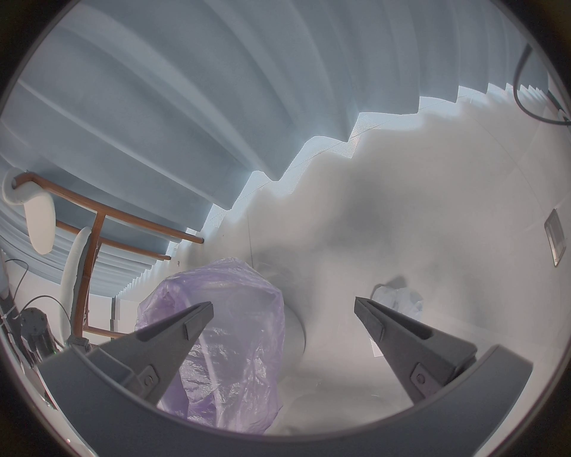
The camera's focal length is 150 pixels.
Which one is closer to the lens, point <303, 165> or point <183, 134>, in this image? In the depth comparison of point <303, 165> and point <183, 134>, the closer one is point <183, 134>.
Which one is closer to the lens, point <350, 149> or point <277, 89>, in this image? In the depth comparison of point <350, 149> and point <277, 89>, the closer one is point <277, 89>.
Which one is closer to the lens, point <366, 239> or point <276, 198>, in this image? In the depth comparison of point <366, 239> and point <276, 198>, the closer one is point <366, 239>.
Work out how far point <374, 268> is from the camera's viewpoint. Looking through the camera, point <374, 268> is about 10.3 inches away.
How far would I have to move to get from point <277, 89> to point <366, 239> in a straight line? The distance of point <277, 89> from point <366, 239> is about 15.1 inches.
